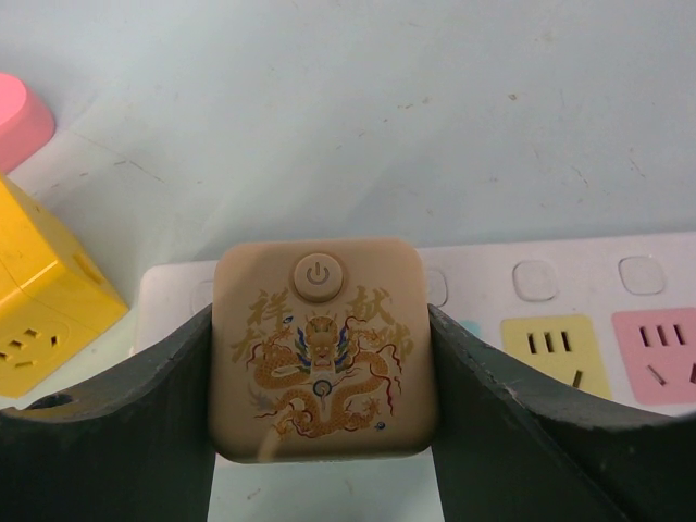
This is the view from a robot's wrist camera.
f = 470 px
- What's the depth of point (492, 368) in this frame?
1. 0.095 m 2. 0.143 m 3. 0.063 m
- 1
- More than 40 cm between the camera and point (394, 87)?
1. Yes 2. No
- 2
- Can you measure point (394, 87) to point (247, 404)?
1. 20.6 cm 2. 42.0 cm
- 1
